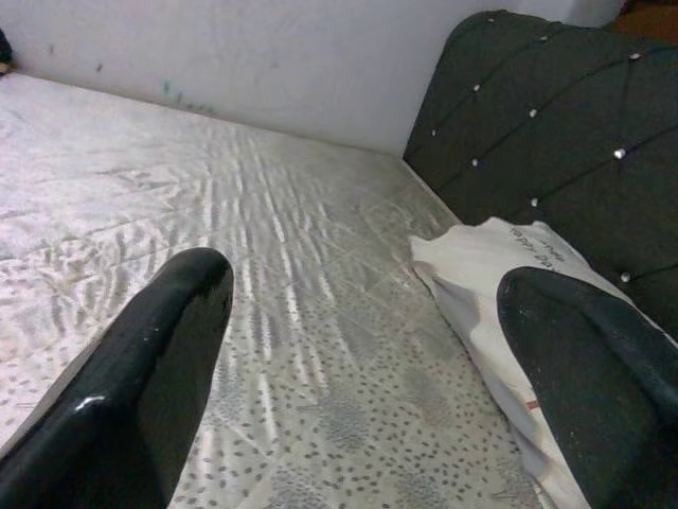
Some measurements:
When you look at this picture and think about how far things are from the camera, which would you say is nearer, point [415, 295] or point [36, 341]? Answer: Point [36, 341]
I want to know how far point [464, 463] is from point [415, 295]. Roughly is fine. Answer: 36 cm
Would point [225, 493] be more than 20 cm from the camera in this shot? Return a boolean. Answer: True
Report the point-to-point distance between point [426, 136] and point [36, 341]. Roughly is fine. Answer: 128 cm
